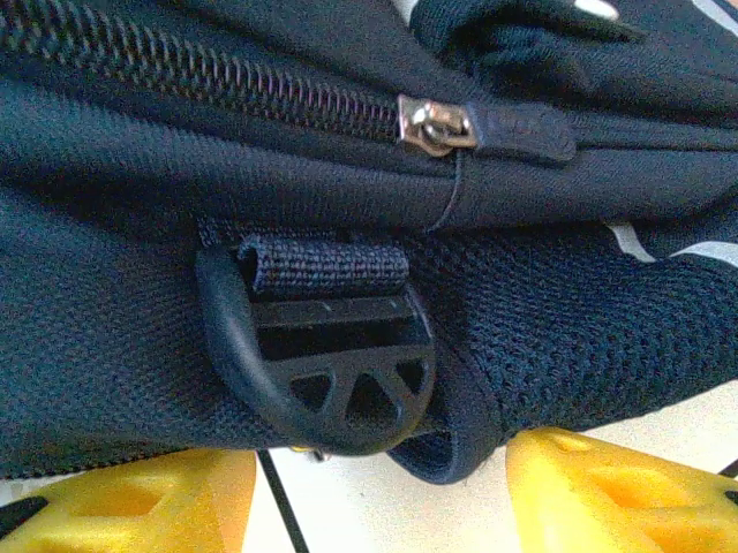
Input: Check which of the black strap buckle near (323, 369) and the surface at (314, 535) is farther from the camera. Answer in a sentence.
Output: It's the surface at (314, 535).
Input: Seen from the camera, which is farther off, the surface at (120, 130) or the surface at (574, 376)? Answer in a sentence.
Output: I'd go with the surface at (574, 376).
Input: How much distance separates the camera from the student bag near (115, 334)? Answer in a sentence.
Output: I'd say 2.3 inches.
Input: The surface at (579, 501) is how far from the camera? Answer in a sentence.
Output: The depth is 2.4 inches.
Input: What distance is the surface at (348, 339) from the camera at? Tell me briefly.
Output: Around 2.9 inches.
